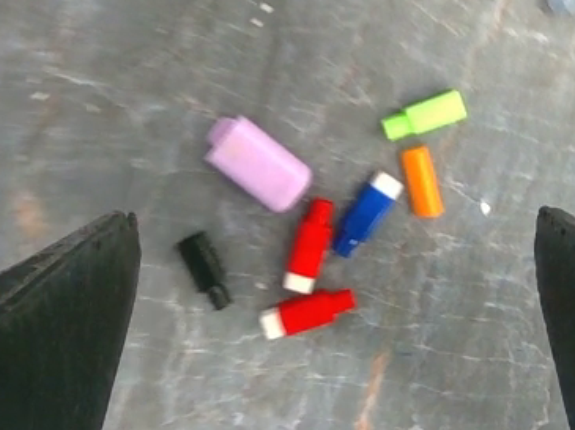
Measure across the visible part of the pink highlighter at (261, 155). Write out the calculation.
True size ≈ 2.3 cm
Edges: (240, 184), (273, 140)
Apparent size = √((273 - 240)² + (184 - 140)²) = 55 px
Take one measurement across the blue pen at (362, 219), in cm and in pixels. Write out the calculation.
True size ≈ 4.0 cm
Edges: (339, 253), (391, 177)
Apparent size = √((391 - 339)² + (253 - 177)²) = 92 px
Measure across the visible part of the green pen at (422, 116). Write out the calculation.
True size ≈ 3.5 cm
Edges: (385, 130), (463, 103)
Apparent size = √((463 - 385)² + (130 - 103)²) = 83 px
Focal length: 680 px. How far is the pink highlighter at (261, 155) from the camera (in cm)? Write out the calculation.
Depth = focal length · true size / apparent size = 680 · 2.3 / 55 = 28.4 cm
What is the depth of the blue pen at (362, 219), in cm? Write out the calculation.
Depth = focal length · true size / apparent size = 680 · 4.0 / 92 = 29.6 cm
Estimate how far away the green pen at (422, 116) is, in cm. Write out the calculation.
Depth = focal length · true size / apparent size = 680 · 3.5 / 83 = 28.7 cm
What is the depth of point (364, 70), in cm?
29.9
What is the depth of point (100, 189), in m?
0.291
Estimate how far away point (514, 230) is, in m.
0.312
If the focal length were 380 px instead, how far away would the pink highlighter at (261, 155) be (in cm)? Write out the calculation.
Depth = focal length · true size / apparent size = 380 · 2.3 / 55 = 15.9 cm
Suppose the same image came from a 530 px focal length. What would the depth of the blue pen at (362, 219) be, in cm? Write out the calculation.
Depth = focal length · true size / apparent size = 530 · 4.0 / 92 = 23.0 cm
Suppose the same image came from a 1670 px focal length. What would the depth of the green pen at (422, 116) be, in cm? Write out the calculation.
Depth = focal length · true size / apparent size = 1670 · 3.5 / 83 = 70.4 cm
